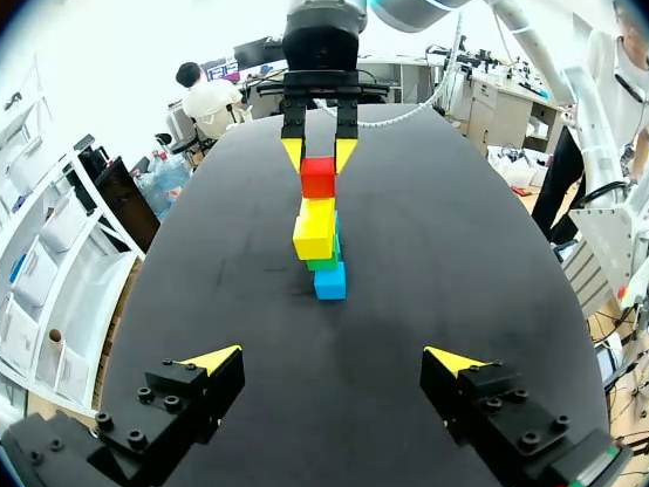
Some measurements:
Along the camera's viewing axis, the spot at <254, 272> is 30.7 centimeters out.
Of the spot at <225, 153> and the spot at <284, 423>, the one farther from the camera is the spot at <225, 153>.
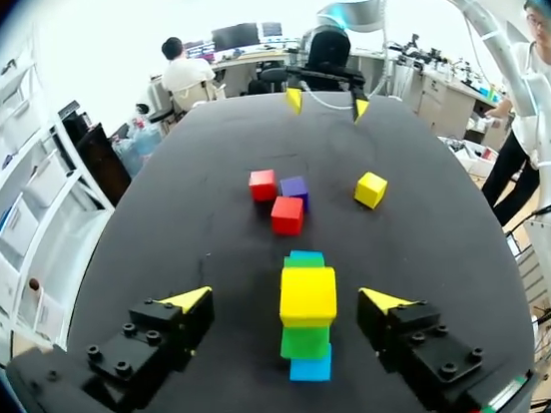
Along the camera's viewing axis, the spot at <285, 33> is 196.3 centimeters out.
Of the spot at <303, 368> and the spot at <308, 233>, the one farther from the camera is the spot at <308, 233>.
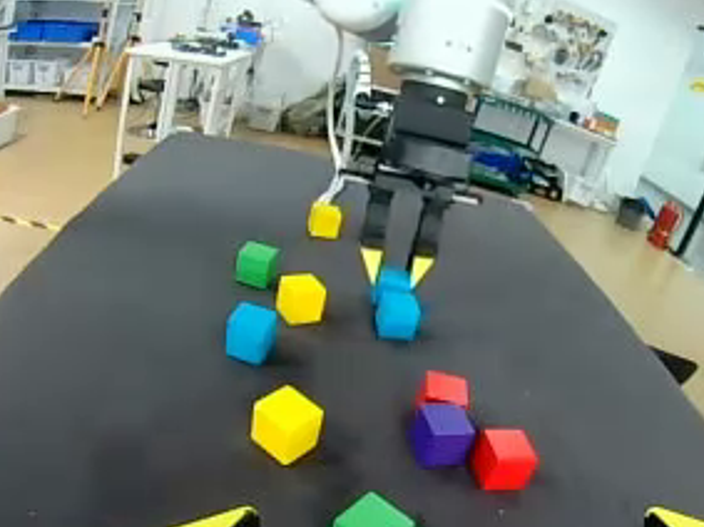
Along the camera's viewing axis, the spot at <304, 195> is 73.5 centimeters out.
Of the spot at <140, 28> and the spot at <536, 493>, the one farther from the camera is the spot at <140, 28>.
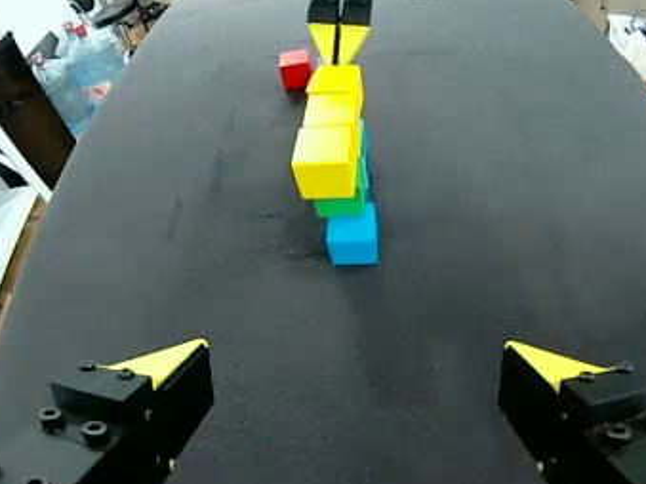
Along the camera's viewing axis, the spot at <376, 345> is 23.9 centimeters out.
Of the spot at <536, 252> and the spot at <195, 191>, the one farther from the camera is the spot at <195, 191>.
